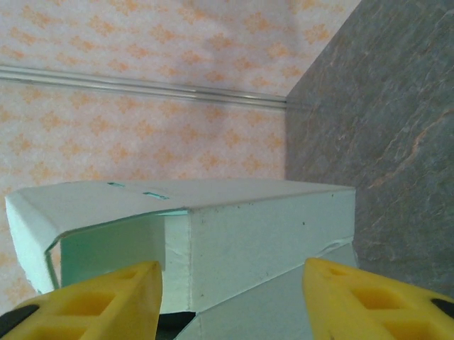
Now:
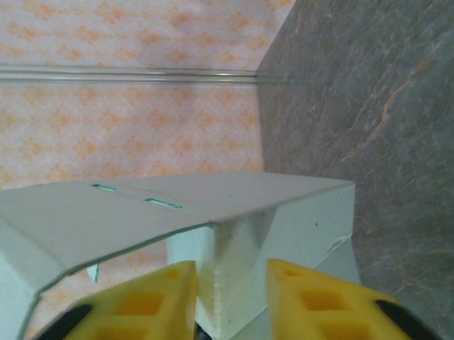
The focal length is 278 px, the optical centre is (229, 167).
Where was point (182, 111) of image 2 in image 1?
[212, 128]
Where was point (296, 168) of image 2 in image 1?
hidden
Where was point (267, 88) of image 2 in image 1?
[296, 114]
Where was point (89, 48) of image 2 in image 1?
[136, 63]
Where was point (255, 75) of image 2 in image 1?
[285, 101]
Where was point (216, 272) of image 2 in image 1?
moved
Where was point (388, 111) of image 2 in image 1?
[419, 144]
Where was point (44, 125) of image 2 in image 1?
[85, 128]
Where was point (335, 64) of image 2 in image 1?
[369, 97]
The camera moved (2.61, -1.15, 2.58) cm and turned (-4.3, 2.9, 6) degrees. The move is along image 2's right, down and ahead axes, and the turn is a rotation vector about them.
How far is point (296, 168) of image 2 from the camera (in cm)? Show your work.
In image 1: hidden, so can't triangulate
Depth by eye ≈ 54.1 cm
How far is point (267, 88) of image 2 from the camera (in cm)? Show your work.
In image 1: (296, 114)
Lens distortion: small
With the camera's turn undone = (296, 114) rotated by (4.3, -2.9, -6) degrees = (275, 87)
Shift in x = 275 − 267 = 8 px, too small to triangulate
Depth by eye ≈ 69.6 cm
